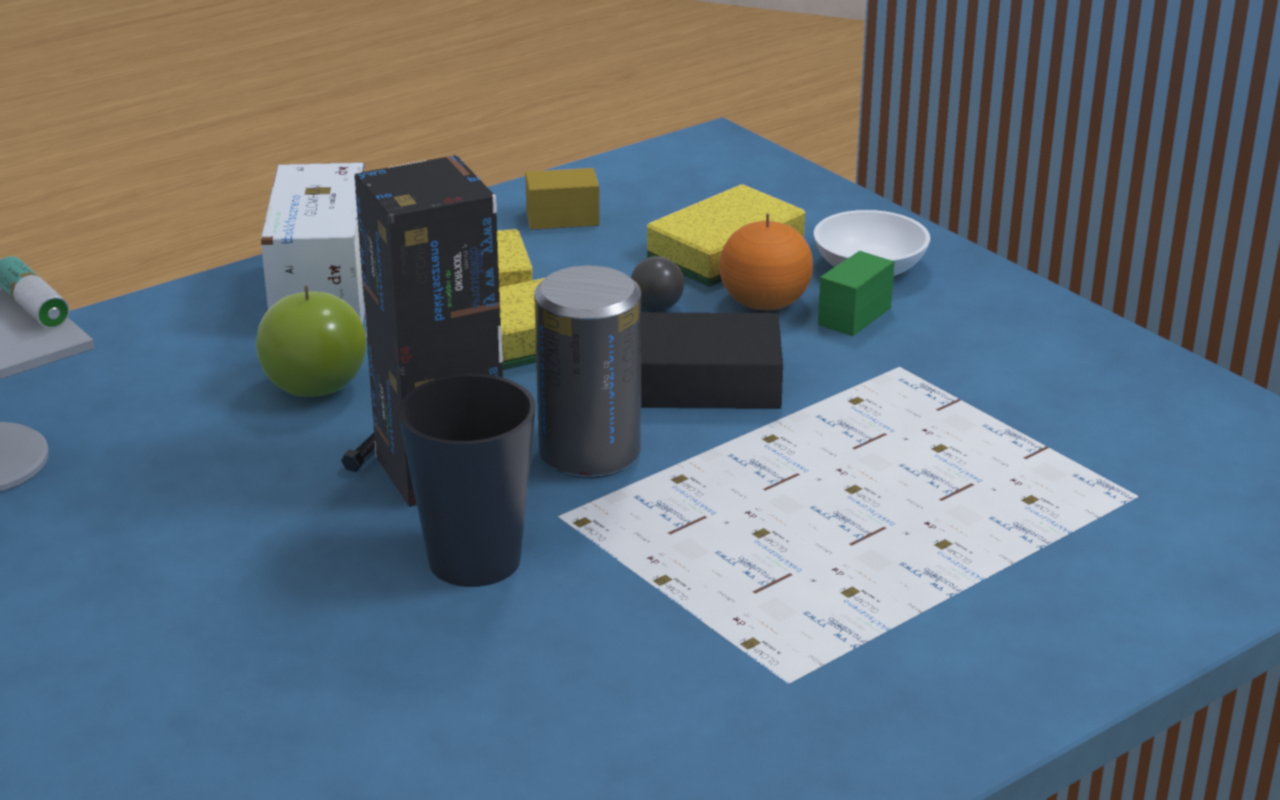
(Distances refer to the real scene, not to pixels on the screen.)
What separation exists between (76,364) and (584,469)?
38.9 cm

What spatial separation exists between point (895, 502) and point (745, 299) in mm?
254

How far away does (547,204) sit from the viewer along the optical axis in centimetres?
158.6

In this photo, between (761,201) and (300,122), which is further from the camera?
(300,122)

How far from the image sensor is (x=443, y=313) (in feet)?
3.94

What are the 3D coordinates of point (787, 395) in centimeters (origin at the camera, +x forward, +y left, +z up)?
(137.4, -10.0, 0.3)

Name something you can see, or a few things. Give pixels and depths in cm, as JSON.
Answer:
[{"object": "box", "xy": [313, 233], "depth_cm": 141.1}, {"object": "sponge", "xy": [712, 228], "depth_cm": 153.0}]

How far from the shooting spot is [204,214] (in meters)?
3.50

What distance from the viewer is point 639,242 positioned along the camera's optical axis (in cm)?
157.6

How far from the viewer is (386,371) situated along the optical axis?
1.23m

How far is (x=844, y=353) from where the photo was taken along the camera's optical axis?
1424mm

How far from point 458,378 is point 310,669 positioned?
0.625 feet

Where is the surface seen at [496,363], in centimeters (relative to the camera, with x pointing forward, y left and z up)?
(123.3, 8.8, 2.2)

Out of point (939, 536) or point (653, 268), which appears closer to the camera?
point (939, 536)

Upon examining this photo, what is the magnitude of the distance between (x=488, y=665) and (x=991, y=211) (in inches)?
33.66

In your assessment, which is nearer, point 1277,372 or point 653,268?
point 653,268

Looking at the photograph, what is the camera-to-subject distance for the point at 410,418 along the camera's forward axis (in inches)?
45.91

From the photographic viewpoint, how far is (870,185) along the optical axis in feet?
6.34
